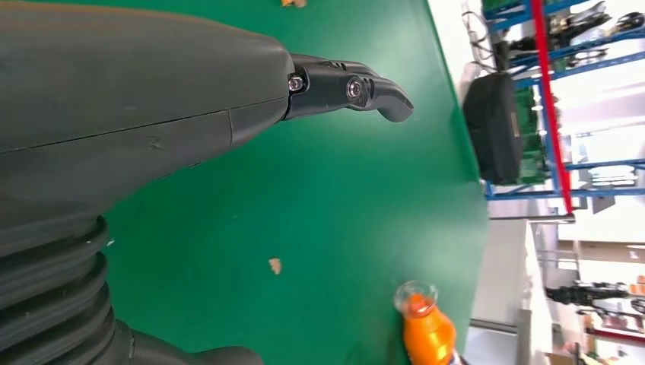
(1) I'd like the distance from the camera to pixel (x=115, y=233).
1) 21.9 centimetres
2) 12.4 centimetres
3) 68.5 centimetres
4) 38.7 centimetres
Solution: 1
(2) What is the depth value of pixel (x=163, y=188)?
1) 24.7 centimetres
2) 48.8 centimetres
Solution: 1
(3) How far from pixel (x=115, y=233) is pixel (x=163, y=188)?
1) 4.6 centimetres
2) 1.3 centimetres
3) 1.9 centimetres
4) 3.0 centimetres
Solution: 1
